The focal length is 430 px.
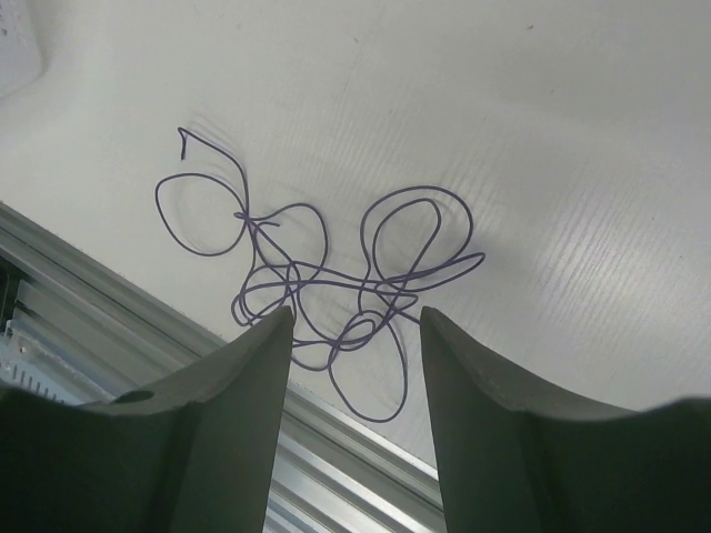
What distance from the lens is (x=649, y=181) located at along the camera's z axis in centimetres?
22.0

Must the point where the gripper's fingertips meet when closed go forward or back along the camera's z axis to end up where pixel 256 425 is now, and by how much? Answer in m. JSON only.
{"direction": "back", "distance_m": 0.049}

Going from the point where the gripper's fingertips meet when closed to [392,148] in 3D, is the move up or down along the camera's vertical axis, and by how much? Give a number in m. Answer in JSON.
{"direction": "up", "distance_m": 0.093}

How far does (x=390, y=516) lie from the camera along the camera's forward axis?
0.966 feet

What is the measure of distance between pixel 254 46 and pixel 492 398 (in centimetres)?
28.8

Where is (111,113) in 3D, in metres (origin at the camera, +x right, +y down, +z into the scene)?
(-0.192, -0.124, 0.337)

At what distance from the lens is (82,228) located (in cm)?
36.3

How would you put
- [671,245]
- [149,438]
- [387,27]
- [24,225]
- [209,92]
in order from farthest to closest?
[24,225], [209,92], [387,27], [671,245], [149,438]

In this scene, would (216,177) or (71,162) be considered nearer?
(216,177)

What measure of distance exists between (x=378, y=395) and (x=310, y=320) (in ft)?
0.22

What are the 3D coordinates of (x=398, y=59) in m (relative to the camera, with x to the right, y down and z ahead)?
(0.025, -0.127, 0.256)

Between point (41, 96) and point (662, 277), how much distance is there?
47.1 centimetres

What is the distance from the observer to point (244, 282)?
0.31 metres

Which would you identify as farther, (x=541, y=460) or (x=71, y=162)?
(x=71, y=162)

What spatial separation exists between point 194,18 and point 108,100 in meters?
0.10

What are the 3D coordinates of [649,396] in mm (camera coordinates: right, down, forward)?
(158, 67, 231)

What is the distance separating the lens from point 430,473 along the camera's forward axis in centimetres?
28.2

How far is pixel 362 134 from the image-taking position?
0.882 ft

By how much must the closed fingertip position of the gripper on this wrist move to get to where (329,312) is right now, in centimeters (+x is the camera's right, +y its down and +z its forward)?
(-1.7, 0.9, 14.2)

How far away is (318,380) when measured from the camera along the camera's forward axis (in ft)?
0.99

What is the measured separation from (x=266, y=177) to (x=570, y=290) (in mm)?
203

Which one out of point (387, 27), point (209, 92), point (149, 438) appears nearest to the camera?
point (149, 438)

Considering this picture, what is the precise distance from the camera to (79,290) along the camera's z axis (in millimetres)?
374

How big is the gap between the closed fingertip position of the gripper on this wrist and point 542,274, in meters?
0.14

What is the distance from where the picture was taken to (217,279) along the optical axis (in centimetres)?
32.0

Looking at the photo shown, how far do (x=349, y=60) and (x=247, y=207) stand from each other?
11.8cm

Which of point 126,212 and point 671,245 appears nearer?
point 671,245
